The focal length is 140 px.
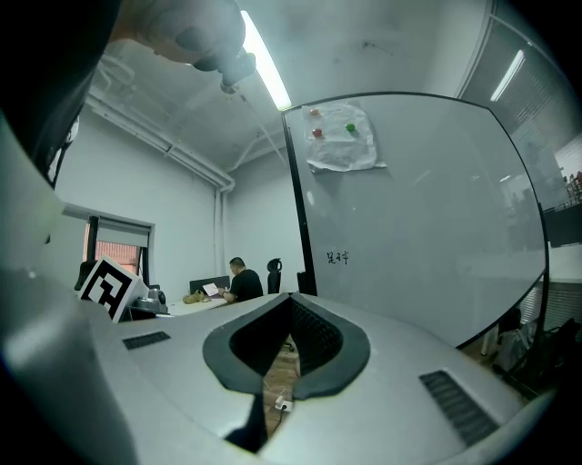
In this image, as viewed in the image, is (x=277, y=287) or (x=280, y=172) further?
(x=280, y=172)

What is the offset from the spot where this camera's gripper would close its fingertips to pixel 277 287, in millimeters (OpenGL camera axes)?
(-149, -658, -1531)

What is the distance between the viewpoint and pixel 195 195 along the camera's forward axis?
2219mm

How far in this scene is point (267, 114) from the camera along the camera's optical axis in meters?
1.994

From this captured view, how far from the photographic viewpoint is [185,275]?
177.1 cm

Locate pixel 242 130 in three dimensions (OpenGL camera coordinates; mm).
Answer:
(-921, 1928, -2222)

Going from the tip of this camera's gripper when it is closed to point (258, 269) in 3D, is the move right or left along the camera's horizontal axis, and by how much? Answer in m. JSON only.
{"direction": "left", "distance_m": 0.573}

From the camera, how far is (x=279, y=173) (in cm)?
263.8

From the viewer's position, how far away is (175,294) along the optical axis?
1509mm

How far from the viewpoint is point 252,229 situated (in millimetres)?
2603

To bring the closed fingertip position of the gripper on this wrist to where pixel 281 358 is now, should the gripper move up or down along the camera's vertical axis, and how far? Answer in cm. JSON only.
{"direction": "down", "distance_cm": 154.4}

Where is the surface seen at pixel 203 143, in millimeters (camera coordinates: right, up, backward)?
(-1754, 1767, -2225)

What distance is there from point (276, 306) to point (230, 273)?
9.286 ft

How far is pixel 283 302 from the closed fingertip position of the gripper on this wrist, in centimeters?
1.2

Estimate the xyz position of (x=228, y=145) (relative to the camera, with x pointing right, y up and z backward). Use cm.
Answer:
(-129.9, 179.2, -249.4)

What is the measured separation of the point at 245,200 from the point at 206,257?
1360 millimetres

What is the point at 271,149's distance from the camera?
2.585 m

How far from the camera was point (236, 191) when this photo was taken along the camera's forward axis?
288.0 cm

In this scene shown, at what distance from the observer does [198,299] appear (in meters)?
1.495

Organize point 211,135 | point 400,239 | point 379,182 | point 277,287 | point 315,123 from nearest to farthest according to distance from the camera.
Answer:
point 400,239, point 379,182, point 315,123, point 277,287, point 211,135

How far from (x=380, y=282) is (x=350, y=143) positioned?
14.44 inches

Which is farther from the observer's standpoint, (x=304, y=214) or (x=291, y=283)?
(x=291, y=283)

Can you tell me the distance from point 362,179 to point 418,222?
0.174m

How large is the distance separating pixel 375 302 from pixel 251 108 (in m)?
2.254

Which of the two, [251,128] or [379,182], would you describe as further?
[251,128]

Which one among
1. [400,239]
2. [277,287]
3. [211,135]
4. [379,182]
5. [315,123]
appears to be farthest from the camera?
[211,135]

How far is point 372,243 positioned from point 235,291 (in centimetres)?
171.7
